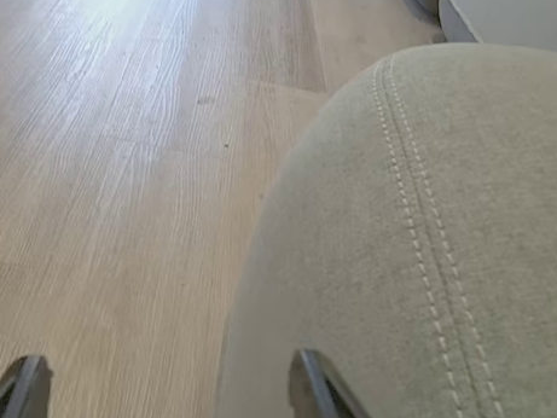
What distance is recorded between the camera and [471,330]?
0.17m

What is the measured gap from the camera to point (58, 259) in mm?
623

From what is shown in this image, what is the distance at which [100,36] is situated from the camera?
1.11 m

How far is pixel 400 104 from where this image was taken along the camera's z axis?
0.977 feet

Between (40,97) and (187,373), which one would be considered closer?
(187,373)

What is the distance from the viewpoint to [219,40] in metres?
1.23

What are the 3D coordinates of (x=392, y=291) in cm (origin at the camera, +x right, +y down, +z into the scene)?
(3.6, 2.7, 20.2)

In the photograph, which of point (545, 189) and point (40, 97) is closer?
point (545, 189)

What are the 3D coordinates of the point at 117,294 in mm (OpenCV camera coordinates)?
(-168, 90, 609)

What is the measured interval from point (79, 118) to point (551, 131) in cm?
73.2

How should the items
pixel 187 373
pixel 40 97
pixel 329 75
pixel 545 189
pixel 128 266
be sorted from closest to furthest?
1. pixel 545 189
2. pixel 187 373
3. pixel 128 266
4. pixel 40 97
5. pixel 329 75

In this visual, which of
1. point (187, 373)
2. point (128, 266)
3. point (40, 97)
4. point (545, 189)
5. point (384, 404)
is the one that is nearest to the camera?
point (384, 404)

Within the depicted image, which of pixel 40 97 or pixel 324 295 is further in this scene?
pixel 40 97

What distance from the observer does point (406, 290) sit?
0.20 meters

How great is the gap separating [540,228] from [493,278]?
0.090 ft

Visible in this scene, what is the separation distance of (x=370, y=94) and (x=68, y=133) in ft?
2.00

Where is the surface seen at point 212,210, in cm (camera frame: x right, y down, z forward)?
(-8.6, 0.3, 77.1)

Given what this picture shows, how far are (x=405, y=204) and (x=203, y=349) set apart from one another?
15.54 inches

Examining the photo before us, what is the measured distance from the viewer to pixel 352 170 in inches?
11.09

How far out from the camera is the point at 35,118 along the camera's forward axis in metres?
0.83

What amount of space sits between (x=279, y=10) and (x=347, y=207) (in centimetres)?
128.1

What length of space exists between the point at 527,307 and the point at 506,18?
107.8 cm

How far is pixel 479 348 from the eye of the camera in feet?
0.55
